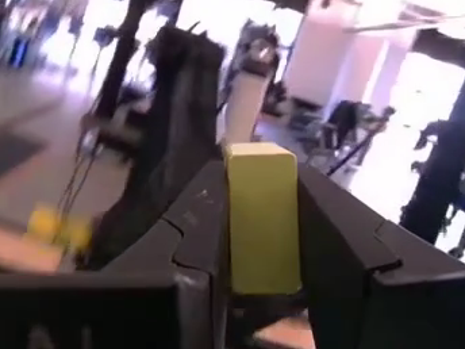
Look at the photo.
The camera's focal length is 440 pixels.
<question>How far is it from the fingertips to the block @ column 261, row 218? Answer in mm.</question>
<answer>20 millimeters.</answer>
